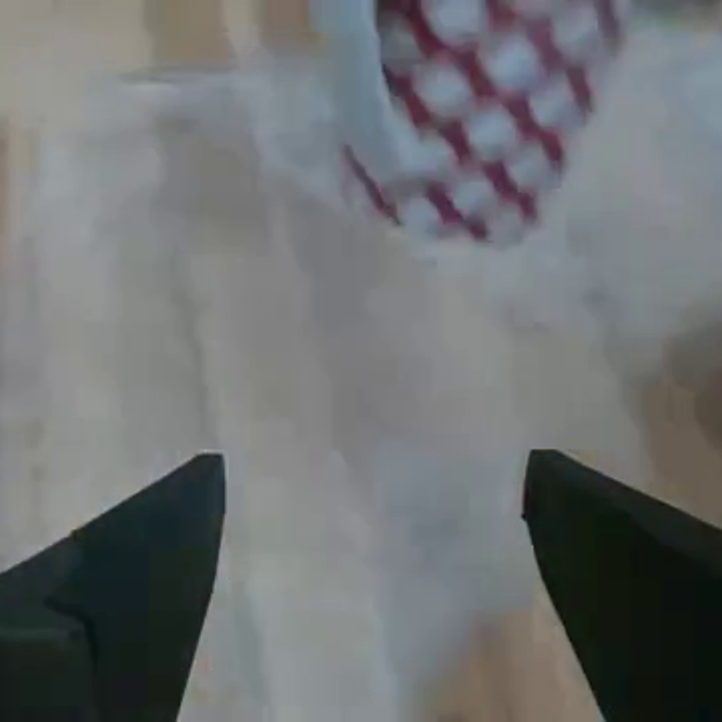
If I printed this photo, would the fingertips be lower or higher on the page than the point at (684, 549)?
Higher.
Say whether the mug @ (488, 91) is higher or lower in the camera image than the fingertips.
Higher.
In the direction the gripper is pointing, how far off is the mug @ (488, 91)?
~0.097 metres.
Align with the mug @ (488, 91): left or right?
Right.
